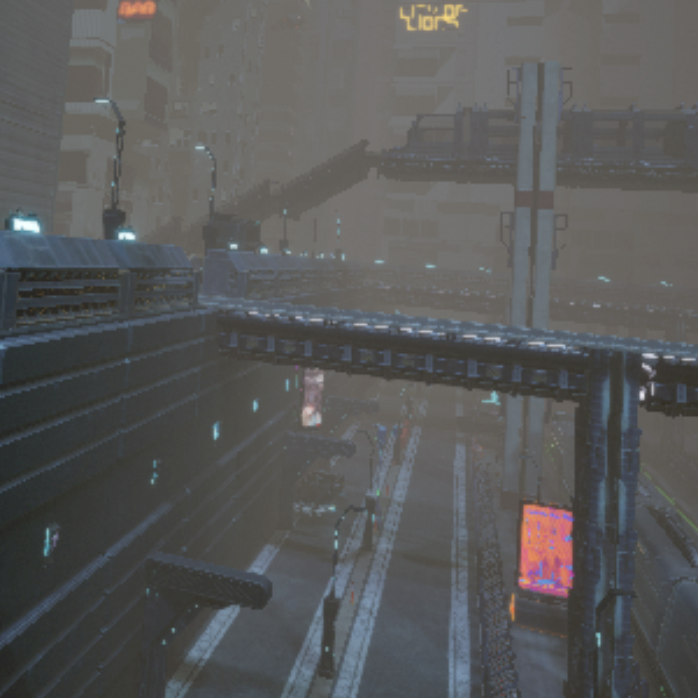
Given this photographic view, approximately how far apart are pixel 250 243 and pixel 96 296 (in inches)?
1010

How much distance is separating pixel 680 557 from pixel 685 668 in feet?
18.4

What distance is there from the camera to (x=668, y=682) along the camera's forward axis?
89.7 ft

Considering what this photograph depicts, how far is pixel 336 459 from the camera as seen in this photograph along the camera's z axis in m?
56.4

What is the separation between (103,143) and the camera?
55.5 m

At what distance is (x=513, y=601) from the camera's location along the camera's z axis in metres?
34.9

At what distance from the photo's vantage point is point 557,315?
245 feet

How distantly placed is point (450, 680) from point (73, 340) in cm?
1964

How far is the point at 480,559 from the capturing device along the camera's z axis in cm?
3796

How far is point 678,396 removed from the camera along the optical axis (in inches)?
992

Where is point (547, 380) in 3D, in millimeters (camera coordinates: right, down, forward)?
(5943, 679, 25755)

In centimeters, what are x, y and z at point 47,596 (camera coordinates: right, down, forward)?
(-692, 554, 1737)

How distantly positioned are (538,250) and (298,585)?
2475cm

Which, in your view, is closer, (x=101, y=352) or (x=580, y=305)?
(x=101, y=352)

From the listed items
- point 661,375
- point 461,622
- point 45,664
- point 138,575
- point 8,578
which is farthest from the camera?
point 461,622

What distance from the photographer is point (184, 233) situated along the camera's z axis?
52331 millimetres

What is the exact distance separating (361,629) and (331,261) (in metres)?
29.9

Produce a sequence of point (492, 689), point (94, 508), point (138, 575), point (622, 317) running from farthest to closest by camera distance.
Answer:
point (622, 317) → point (492, 689) → point (138, 575) → point (94, 508)

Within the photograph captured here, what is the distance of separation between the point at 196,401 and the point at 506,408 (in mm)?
27636

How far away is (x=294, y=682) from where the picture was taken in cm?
2761

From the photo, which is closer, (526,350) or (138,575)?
(138,575)

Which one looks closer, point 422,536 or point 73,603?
point 73,603

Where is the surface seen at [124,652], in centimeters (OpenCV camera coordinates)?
(-637, 819, 2186)
